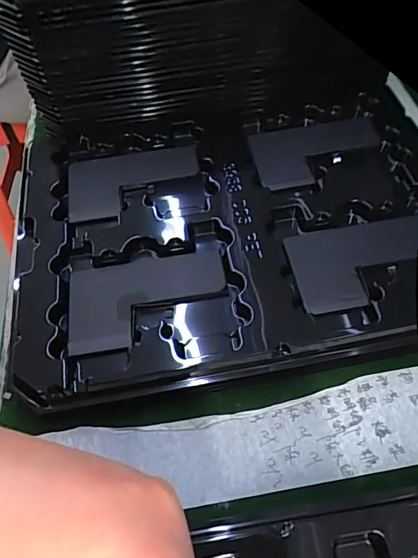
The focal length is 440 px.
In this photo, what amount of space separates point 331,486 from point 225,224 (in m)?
0.160

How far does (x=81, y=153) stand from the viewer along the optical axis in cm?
34.0

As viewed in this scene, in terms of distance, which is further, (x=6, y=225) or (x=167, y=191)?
(x=6, y=225)

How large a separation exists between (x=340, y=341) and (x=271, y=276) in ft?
0.175

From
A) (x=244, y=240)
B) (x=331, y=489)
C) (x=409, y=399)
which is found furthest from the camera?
(x=244, y=240)

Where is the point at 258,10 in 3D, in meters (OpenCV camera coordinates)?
(0.036, -0.194, 0.321)

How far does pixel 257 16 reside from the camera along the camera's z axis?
0.326 m

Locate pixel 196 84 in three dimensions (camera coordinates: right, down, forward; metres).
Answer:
(-0.010, -0.159, 0.363)

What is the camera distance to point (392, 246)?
278 mm

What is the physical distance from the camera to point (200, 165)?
325 mm

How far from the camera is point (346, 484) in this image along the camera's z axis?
0.224 m

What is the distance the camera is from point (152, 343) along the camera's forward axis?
244 mm

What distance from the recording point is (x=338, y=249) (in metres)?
0.278

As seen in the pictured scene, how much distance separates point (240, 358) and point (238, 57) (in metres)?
0.246

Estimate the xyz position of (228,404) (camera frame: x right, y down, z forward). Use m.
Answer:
(0.011, 0.070, 0.249)

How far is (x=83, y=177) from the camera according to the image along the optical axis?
327mm

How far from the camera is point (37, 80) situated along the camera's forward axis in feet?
1.100

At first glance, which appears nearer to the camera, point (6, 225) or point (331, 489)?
point (331, 489)

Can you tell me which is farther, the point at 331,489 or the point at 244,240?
the point at 244,240

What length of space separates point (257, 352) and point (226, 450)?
55mm

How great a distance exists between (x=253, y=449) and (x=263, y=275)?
9.7cm

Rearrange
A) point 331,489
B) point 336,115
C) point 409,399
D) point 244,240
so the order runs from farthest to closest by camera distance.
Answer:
point 336,115
point 244,240
point 409,399
point 331,489

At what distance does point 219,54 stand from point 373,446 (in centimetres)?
29.9
